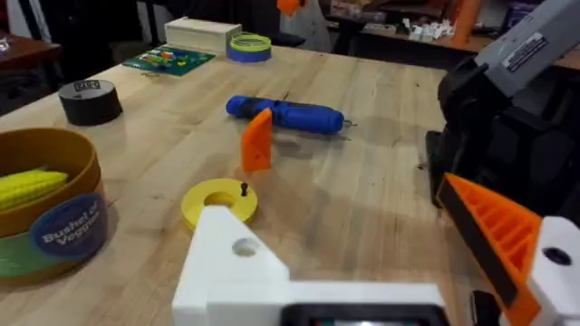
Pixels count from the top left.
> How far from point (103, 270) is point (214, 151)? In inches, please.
9.1 inches
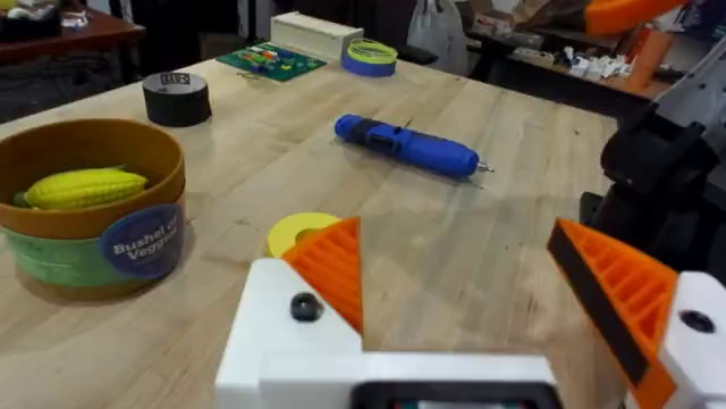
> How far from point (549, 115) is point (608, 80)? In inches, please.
38.2 inches
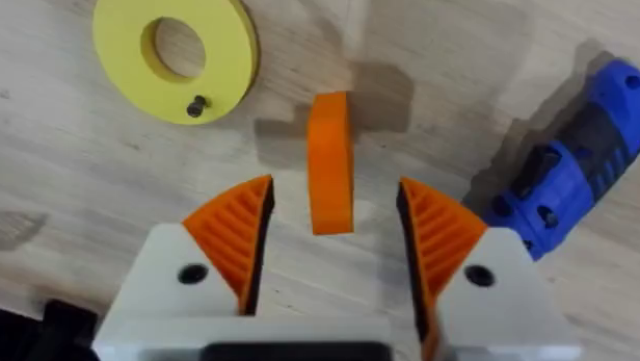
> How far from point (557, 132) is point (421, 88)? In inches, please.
3.3 inches
